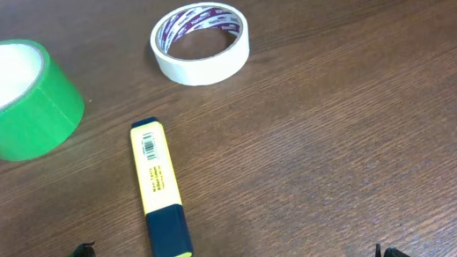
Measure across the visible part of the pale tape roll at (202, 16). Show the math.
Real size: about 8.8 cm
Edge pixels: (151, 44), (248, 44)
Size in the image = 248 - 151 = 97 px
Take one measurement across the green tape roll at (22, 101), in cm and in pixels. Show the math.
Real size: about 9.9 cm
Edge pixels: (22, 40), (22, 159)
Size in the image = 159 - 40 = 119 px
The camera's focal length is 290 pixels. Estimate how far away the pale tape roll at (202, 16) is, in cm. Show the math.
Distance = focal length * real size / size in the image = 290 * 8.8 / 97 = 26.3 cm
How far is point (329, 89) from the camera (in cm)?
24.5
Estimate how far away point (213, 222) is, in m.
0.194
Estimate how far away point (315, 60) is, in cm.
26.5
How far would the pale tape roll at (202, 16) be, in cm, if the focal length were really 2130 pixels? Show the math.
Distance = focal length * real size / size in the image = 2130 * 8.8 / 97 = 193.2 cm
